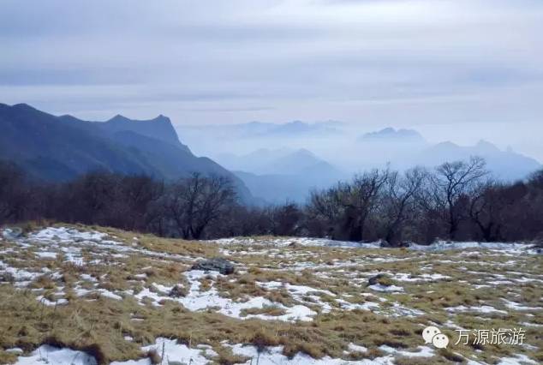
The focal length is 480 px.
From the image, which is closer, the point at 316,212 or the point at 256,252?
the point at 256,252

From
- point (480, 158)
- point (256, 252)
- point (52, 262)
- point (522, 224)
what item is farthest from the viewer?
point (480, 158)

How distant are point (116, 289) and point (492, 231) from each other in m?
43.5

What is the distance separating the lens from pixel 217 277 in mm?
16344

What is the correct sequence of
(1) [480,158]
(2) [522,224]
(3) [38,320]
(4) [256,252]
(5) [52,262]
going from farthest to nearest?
(1) [480,158] > (2) [522,224] > (4) [256,252] > (5) [52,262] > (3) [38,320]

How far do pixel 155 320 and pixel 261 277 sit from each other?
655 centimetres

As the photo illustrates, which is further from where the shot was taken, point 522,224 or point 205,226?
point 205,226

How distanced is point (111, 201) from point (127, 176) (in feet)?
36.7

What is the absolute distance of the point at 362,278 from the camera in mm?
19938

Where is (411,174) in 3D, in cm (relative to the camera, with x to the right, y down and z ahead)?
(2047, -119, 7069)

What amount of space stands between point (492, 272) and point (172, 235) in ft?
166

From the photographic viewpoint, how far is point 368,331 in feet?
34.7

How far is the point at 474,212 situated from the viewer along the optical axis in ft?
157

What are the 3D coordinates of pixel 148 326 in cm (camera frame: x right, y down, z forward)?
(-255, 300, 1004)

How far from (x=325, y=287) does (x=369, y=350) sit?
23.1ft

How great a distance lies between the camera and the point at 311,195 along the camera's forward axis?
7019 centimetres

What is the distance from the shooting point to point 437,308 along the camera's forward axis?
14.7 meters

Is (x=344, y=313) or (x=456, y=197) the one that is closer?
(x=344, y=313)

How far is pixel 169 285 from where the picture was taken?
47.9 ft

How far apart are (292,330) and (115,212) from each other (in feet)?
176

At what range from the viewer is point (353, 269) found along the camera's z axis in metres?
22.6

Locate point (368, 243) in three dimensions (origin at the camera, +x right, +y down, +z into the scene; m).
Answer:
(7.62, 4.80, 37.91)

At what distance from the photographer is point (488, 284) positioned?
1872cm
